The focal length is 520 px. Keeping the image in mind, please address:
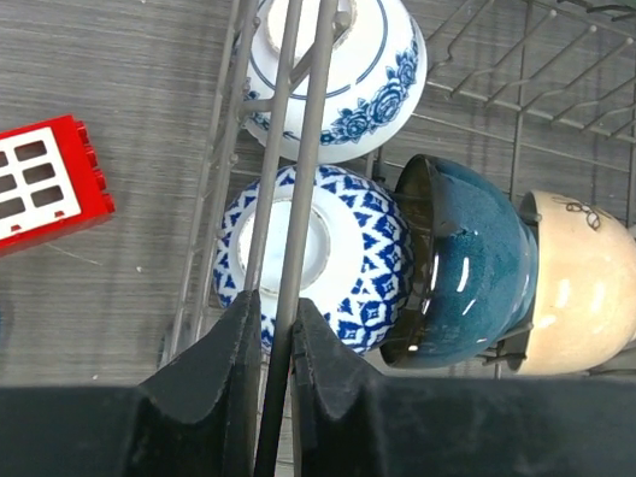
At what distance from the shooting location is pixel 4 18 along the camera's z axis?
0.32 m

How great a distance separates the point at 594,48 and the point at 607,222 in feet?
0.81

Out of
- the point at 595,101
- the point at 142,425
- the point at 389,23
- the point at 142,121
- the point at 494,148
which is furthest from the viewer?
the point at 595,101

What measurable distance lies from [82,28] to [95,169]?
0.352 feet

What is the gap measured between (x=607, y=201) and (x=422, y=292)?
0.30 metres

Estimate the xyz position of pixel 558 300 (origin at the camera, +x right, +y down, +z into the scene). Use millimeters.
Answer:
(127, 33, 285)

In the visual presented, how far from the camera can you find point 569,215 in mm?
301

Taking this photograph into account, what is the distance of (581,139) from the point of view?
0.46 m

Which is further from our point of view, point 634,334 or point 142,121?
point 142,121

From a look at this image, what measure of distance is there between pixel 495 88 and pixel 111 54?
30.0cm

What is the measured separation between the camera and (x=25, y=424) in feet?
0.10

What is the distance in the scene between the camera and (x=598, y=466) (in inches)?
1.25

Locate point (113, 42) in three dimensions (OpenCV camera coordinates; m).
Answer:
(-0.139, -0.133, 0.345)

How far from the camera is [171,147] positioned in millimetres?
349

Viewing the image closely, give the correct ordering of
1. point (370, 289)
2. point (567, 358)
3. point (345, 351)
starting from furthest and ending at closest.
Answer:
point (567, 358), point (370, 289), point (345, 351)

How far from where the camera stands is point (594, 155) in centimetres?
46.6

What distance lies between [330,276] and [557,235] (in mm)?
132

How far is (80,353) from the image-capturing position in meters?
0.32

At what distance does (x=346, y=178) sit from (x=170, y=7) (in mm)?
198

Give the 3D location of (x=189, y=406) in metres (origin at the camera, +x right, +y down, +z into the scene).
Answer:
(-0.017, 0.023, 0.068)

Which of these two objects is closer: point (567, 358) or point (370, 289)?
point (370, 289)

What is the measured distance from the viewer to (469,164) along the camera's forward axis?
42.4 centimetres

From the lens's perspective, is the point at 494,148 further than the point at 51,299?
Yes
